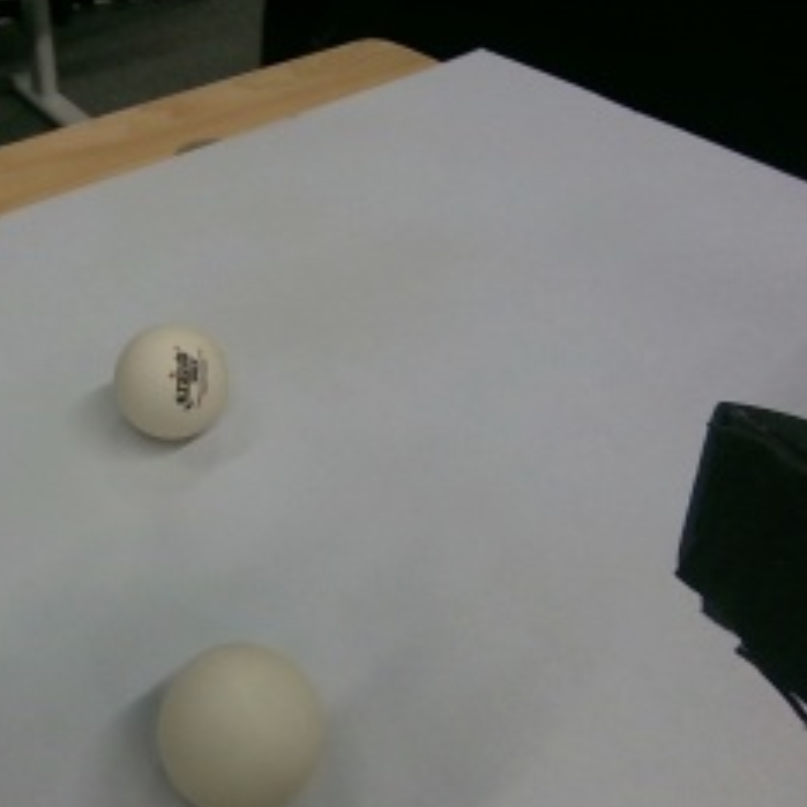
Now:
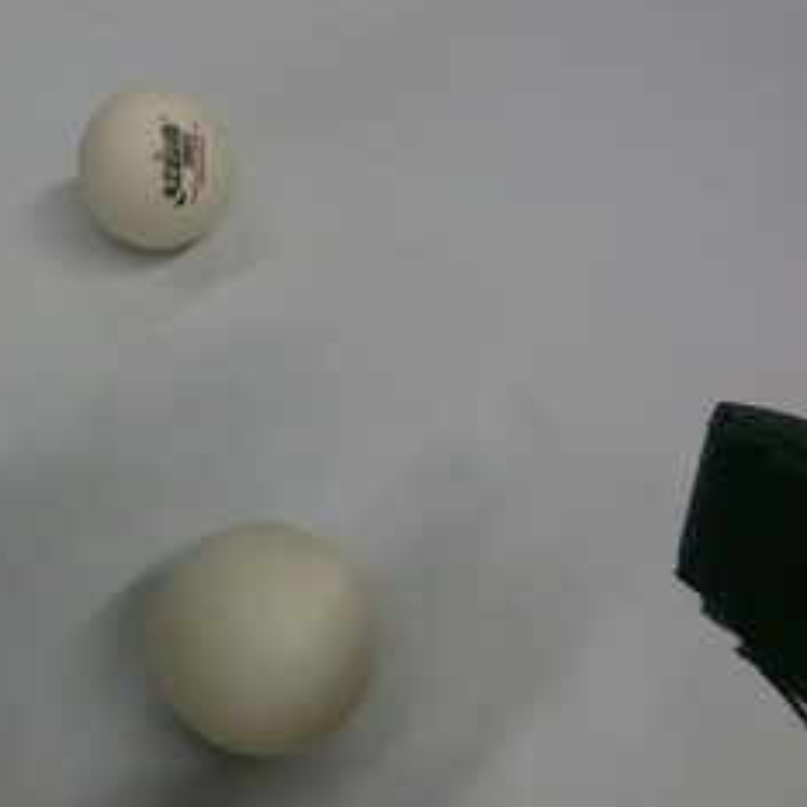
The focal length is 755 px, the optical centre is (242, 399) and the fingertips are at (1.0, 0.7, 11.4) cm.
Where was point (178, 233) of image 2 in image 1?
[187, 428]
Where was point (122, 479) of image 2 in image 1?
[134, 615]
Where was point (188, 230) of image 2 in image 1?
[195, 426]
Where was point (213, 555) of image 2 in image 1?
[199, 664]
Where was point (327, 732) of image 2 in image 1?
[285, 800]
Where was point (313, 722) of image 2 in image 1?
[273, 788]
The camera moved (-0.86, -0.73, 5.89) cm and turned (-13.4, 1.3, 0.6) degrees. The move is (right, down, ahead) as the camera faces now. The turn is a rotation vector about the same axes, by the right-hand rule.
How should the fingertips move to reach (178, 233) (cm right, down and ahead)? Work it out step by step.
In image 1: (187, 428)
Lens distortion: small
Corrected for the turn = (187, 428) rotated by (13.4, -1.3, -0.6) degrees = (168, 250)
Disparity in y = 250 - 233 = 17 px
Pixels from centre = 250 - 399 = -149 px
Depth = (focal length · move down - pixels from centre · move ahead) / disparity = (755 · (-0.73) - (-149) · 5.89) / 17 = (-551.15 - (-877.61)) / 17 = 326.46 / 17 = 19.2 cm
Right of the camera = (x - centre x) · depth / focal length = (178 - 242) · 19.2 / 755 = -1.6 cm
Down from the camera = (y - centre y) · depth / focal length = (233 - 399) · 19.2 / 755 = -4.2 cm
From the fingertips = (right, down, depth) - fingertips = (-1.6, -4.2, 19.2) - (1.0, 0.7, 11.4) = (-2.6, -4.9, 7.8) cm
Would the fingertips close on that exact spot? no
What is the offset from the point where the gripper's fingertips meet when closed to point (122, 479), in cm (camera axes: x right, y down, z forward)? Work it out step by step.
In image 1: (134, 615)
Lens distortion: small
Corrected for the turn = (134, 615) rotated by (13.4, -1.3, -0.6) degrees = (122, 434)
Disparity in y = 434 - 479 = -45 px
Pixels from centre = 434 - 399 = 35 px
Depth = (focal length · move down - pixels from centre · move ahead) / disparity = (755 · (-0.73) - 35 · 5.89) / (-45) = (-551.15 - 206.15) / (-45) = -757.3 / (-45) = 16.8 cm
Right of the camera = (x - centre x) · depth / focal length = (122 - 242) · 16.8 / 755 = -2.7 cm
Down from the camera = (y - centre y) · depth / focal length = (479 - 399) · 16.8 / 755 = 1.8 cm
From the fingertips = (right, down, depth) - fingertips = (-2.7, 1.8, 16.8) - (1.0, 0.7, 11.4) = (-3.7, 1.1, 5.4) cm
Would the fingertips close on that exact spot? no
